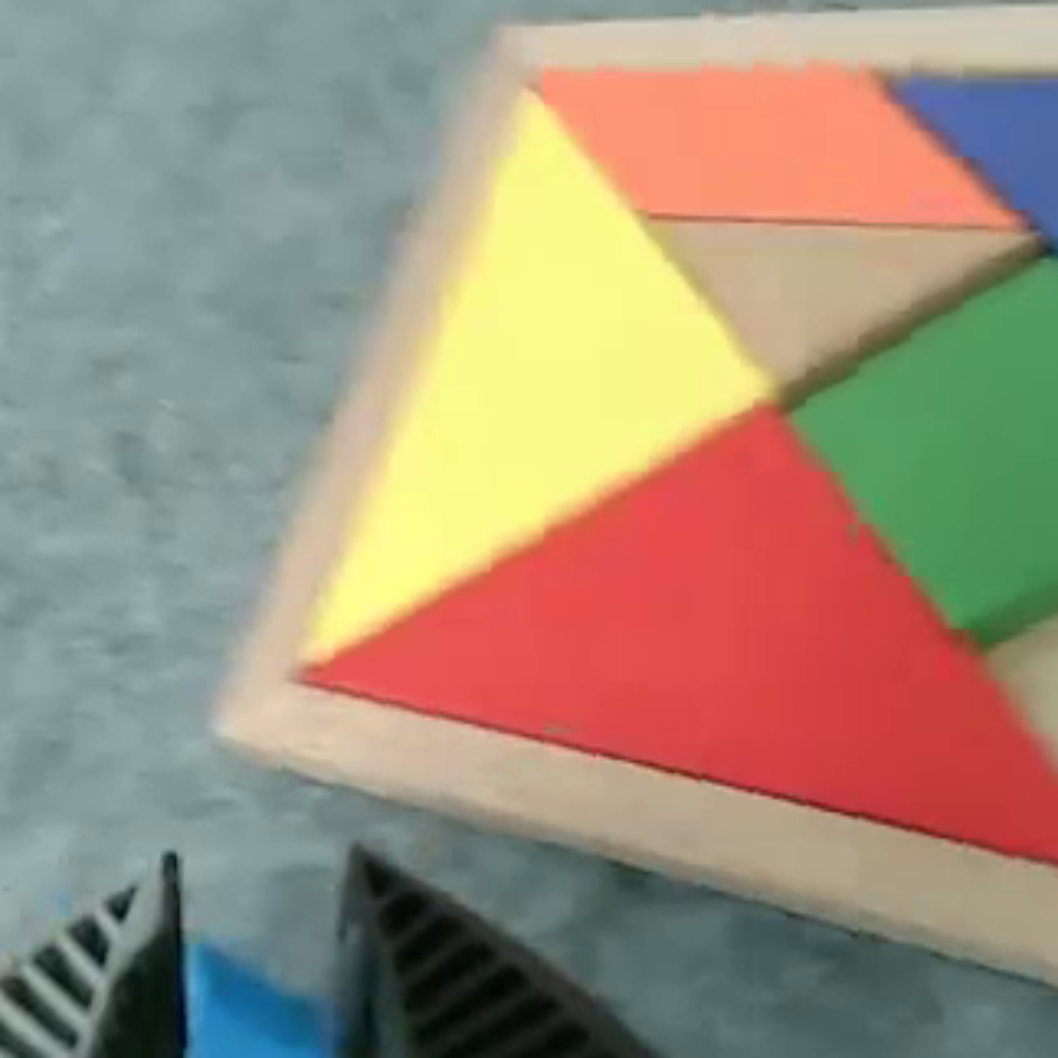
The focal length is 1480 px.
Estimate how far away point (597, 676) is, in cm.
17.7
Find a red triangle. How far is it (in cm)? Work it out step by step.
Position in the image: (715, 627)
Edge pixels: (721, 780), (802, 446)
Size in the image = sqrt((802 - 721)^2 + (780 - 446)^2) = 344 px
Actual size: about 4.2 cm
Depth = focal length * actual size / size in the image = 1480 * 4.2 / 344 = 18.1 cm
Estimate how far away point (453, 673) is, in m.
0.18
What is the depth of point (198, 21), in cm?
26.8
